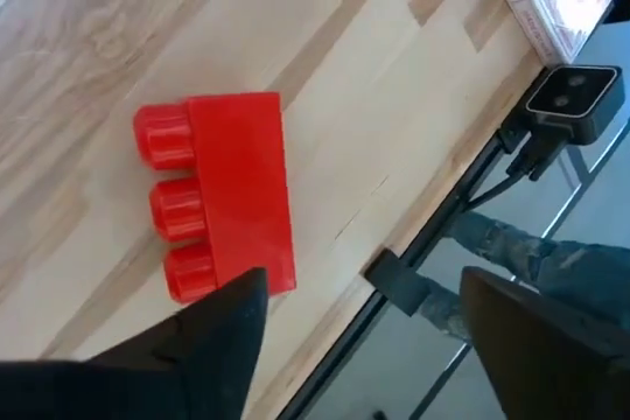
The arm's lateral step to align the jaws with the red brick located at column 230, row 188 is 2.2in left.
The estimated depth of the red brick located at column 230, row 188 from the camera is 6.3in.
